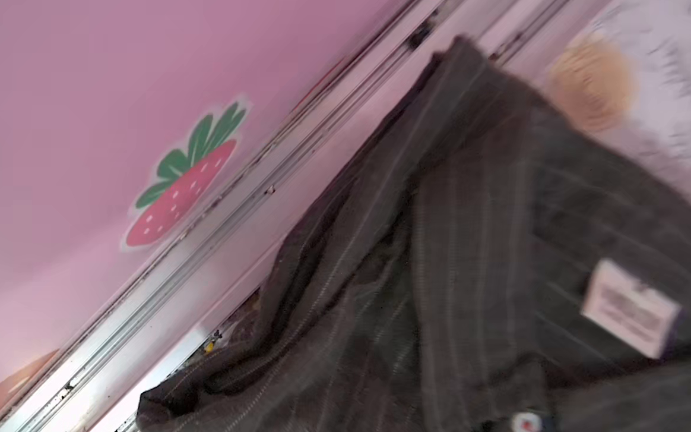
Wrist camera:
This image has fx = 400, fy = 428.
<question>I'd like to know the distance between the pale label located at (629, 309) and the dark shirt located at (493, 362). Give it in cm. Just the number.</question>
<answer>5.5</answer>
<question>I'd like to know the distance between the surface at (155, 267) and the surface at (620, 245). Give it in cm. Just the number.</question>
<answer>20.7</answer>
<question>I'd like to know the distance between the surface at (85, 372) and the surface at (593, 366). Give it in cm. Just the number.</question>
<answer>24.0</answer>
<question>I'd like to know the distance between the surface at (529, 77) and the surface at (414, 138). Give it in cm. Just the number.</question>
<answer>8.7</answer>
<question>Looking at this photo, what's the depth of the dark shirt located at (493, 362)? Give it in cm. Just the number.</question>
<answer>16.1</answer>
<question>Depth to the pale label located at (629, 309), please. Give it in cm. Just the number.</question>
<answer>17.7</answer>
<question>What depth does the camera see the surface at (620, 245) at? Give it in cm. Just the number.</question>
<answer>18.1</answer>
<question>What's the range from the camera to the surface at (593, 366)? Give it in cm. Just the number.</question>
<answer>17.2</answer>
